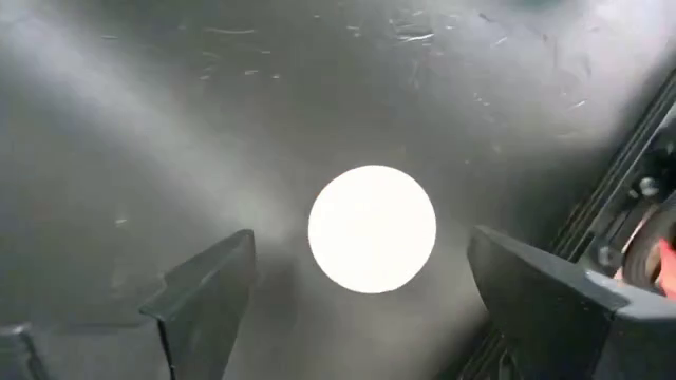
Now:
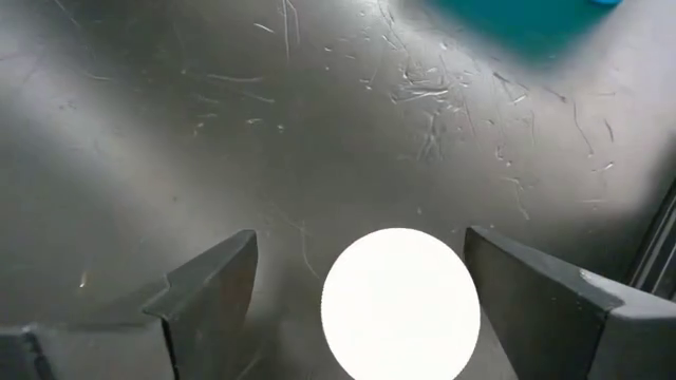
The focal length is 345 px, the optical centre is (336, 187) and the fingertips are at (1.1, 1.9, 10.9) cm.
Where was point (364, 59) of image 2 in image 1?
[353, 5]
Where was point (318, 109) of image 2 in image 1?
[311, 58]
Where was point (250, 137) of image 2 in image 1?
[251, 88]
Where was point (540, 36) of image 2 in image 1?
out of view
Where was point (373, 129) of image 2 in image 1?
[362, 75]
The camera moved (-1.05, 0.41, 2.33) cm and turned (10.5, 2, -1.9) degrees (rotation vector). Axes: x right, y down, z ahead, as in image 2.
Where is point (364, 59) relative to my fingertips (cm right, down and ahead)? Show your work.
Match in image 1: (353, 5)
Lens distortion: small
With the camera's turn undone = (353, 5) rotated by (-10.5, -2, 1.9) degrees = (345, 80)
Shift in y = 80 − 59 = 21 px
Pixels from centre = 80 − 187 = -107 px
Depth = (focal length × move down − pixels from centre × move ahead) ÷ shift = (345 × 0.41 − (-107) × 2.33) ÷ 21 = (141.45 − (-249.31)) ÷ 21 = 390.76 ÷ 21 = 18.6 cm
Right of the camera = (x − centre x) × depth ÷ focal length = (364 − 336) × 18.6 ÷ 345 = 1.5 cm
Down from the camera = (y − centre y) × depth ÷ focal length = (59 − 187) × 18.6 ÷ 345 = -6.9 cm
Offset = (right, down, depth) − fingertips = (1.5, -6.9, 18.6) − (1.1, 1.9, 10.9) = (0.4, -8.8, 7.7) cm
Would closing now pinch that exact spot? no
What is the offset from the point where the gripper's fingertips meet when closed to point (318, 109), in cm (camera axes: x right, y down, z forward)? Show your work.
Match in image 1: (311, 58)
Lens distortion: small
With the camera's turn undone = (311, 58) rotated by (-10.5, -2, 1.9) degrees = (303, 125)
Shift in y = 125 − 109 = 16 px
Pixels from centre = 125 − 187 = -62 px
Depth = (focal length × move down − pixels from centre × move ahead) ÷ shift = (345 × 0.41 − (-62) × 2.33) ÷ 16 = (141.45 − (-144.46)) ÷ 16 = 285.91 ÷ 16 = 17.9 cm
Right of the camera = (x − centre x) × depth ÷ focal length = (318 − 336) × 17.9 ÷ 345 = -0.9 cm
Down from the camera = (y − centre y) × depth ÷ focal length = (109 − 187) × 17.9 ÷ 345 = -4.0 cm
Offset = (right, down, depth) − fingertips = (-0.9, -4.0, 17.9) − (1.1, 1.9, 10.9) = (-2.0, -5.9, 7.0) cm
Would closing now pinch that exact spot? no
